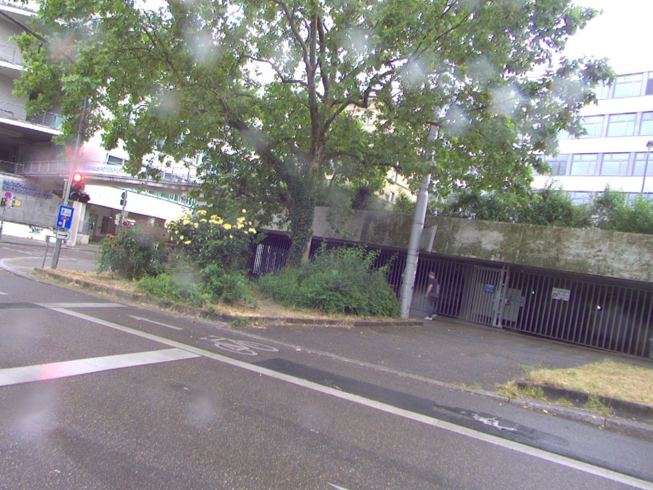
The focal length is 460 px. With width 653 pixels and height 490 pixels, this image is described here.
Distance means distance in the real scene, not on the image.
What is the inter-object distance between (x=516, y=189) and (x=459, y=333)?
456 centimetres

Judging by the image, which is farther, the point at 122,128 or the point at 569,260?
the point at 122,128

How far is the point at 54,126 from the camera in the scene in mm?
36315

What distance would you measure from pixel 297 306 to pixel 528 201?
22.2ft

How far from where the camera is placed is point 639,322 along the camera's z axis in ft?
141

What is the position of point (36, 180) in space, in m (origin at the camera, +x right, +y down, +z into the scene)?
(-24.18, -5.15, 36.85)

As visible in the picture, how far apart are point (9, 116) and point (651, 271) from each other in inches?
1787

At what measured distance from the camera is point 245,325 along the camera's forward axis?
9363mm

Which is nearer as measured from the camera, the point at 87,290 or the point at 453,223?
the point at 87,290

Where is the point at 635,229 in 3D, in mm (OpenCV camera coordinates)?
(10584, -486, 16440)

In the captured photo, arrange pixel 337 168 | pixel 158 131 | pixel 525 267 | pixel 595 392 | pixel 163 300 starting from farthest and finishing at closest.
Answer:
pixel 337 168 → pixel 525 267 → pixel 158 131 → pixel 163 300 → pixel 595 392

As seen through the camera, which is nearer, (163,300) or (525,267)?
(163,300)

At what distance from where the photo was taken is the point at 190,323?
29.2ft

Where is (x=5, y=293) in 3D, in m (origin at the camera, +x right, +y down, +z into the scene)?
(-6.64, 0.97, 9.06)

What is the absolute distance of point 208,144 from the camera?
20.2 m

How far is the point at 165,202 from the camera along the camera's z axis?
143 ft

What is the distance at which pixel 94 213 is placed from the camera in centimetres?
4813

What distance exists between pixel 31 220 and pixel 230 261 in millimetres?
33946

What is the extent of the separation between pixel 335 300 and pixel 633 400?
7.32 m

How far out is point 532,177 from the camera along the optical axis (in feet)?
41.8

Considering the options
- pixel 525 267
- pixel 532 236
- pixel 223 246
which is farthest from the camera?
pixel 525 267

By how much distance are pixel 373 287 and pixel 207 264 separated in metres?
5.44

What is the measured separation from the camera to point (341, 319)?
40.1 feet
